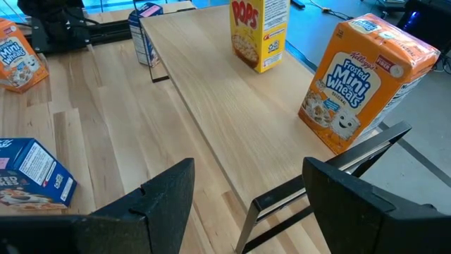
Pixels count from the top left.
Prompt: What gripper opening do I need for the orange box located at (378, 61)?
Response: About 8.0 centimeters

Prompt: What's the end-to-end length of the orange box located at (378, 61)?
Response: About 12.6 centimeters

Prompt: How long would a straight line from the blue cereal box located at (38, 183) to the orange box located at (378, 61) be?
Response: About 38.5 centimeters

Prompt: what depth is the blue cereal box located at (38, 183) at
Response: About 27.5 centimeters

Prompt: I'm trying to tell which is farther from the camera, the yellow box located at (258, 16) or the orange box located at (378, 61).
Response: The yellow box

